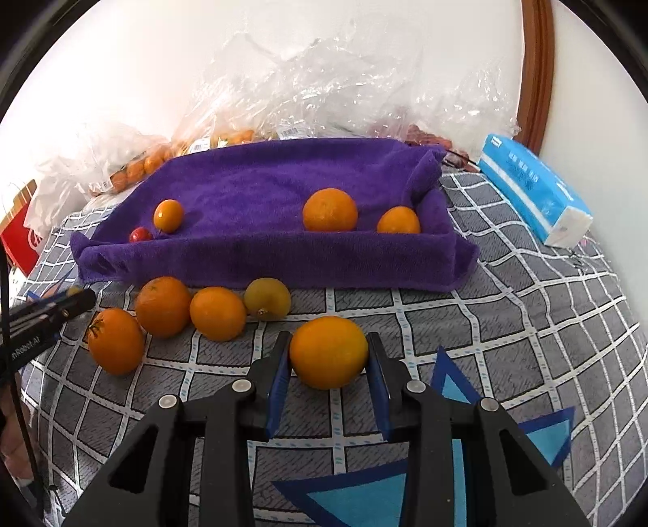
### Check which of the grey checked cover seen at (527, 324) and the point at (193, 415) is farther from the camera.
grey checked cover seen at (527, 324)

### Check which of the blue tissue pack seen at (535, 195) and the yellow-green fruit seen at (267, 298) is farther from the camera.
blue tissue pack

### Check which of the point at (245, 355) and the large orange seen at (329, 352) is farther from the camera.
point at (245, 355)

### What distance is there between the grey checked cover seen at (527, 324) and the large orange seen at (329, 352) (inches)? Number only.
5.2

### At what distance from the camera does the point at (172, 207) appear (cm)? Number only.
20.0

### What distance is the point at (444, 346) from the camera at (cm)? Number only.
12.8

